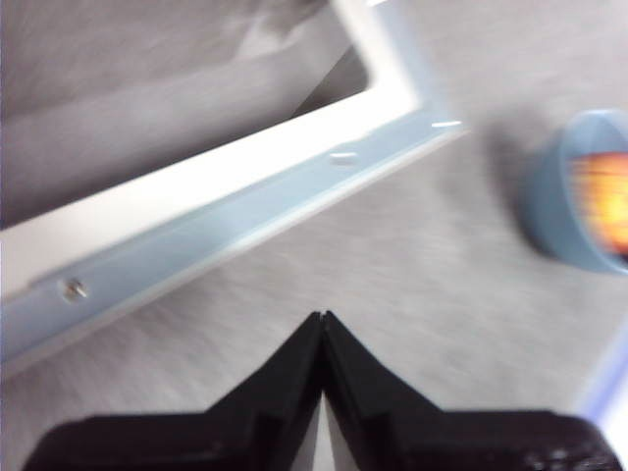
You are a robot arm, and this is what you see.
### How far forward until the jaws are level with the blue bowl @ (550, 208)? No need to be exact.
0.19 meters.

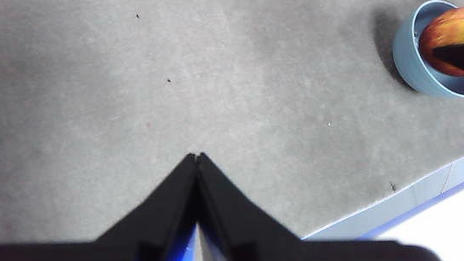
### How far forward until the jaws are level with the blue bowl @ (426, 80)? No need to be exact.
0.31 meters.

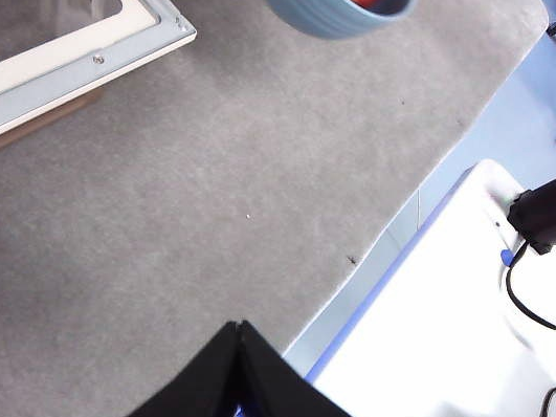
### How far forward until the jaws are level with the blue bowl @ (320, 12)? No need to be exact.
0.22 meters.

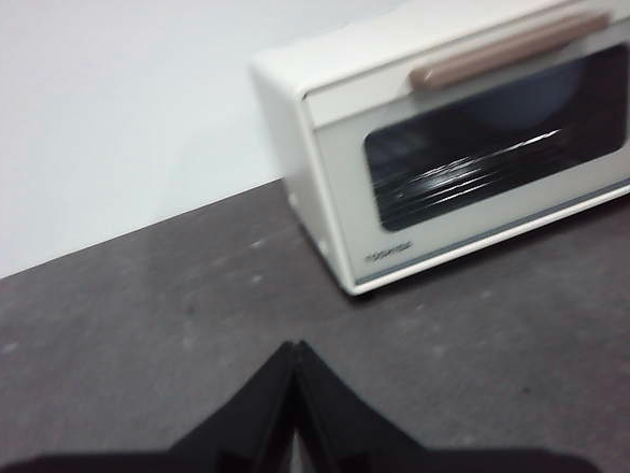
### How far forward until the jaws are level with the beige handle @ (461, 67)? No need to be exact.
0.22 meters.

